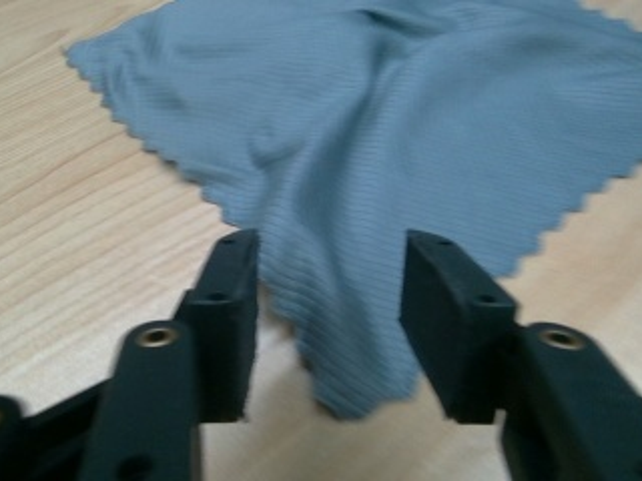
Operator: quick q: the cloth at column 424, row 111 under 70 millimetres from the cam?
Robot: no
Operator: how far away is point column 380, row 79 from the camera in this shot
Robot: 197 millimetres
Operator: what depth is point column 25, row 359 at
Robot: 124 millimetres
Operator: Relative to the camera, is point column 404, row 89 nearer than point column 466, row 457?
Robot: no
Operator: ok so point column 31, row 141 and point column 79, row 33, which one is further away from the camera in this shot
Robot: point column 79, row 33
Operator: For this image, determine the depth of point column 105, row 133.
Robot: 179 millimetres
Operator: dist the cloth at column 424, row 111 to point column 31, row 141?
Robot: 167 millimetres
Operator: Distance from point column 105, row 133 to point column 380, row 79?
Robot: 123 millimetres
